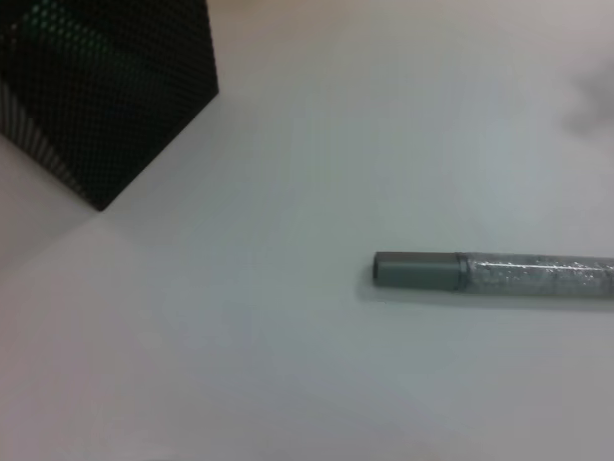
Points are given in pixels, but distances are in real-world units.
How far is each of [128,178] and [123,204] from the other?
0.034ft

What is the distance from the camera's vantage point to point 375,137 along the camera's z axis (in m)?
0.253

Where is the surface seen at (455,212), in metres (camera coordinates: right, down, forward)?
(0.059, -0.007, 0.244)

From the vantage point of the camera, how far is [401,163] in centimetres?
25.0

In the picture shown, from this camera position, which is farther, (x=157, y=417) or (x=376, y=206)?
(x=376, y=206)

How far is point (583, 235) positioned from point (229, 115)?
0.150 meters

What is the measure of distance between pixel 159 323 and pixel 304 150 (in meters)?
0.089

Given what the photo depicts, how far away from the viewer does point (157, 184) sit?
238 millimetres

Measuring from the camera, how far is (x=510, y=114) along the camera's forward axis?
0.261 m

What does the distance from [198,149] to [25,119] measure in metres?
0.078

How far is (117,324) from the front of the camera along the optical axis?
0.219 m

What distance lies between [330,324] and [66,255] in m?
0.101

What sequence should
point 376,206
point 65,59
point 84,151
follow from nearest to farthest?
1. point 65,59
2. point 84,151
3. point 376,206

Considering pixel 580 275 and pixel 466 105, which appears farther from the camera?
pixel 466 105

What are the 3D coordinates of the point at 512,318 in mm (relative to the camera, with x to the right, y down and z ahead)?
(77, 33, 231)

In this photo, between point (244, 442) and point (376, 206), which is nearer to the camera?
point (244, 442)

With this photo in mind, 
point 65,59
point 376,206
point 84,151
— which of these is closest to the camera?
point 65,59

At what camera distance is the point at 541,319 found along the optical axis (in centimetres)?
23.1

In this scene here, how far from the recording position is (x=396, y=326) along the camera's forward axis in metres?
0.226

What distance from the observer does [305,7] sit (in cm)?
27.3

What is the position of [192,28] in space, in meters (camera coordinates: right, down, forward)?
(-0.037, -0.066, 0.199)

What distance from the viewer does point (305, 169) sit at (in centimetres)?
24.5

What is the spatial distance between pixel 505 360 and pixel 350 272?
2.54 inches
